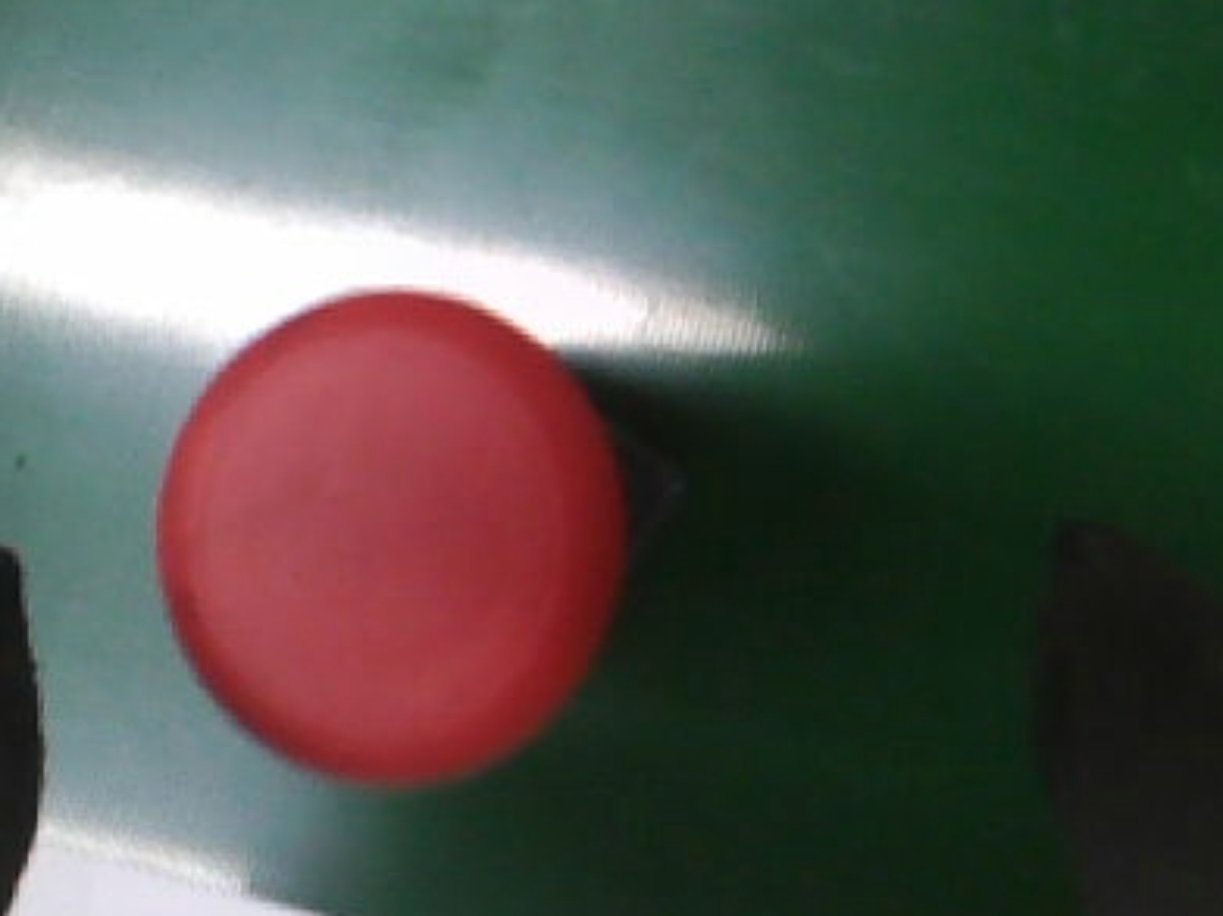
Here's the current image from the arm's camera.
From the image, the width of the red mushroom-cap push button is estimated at 1.5 inches.
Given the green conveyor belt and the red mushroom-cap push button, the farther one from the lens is the green conveyor belt.
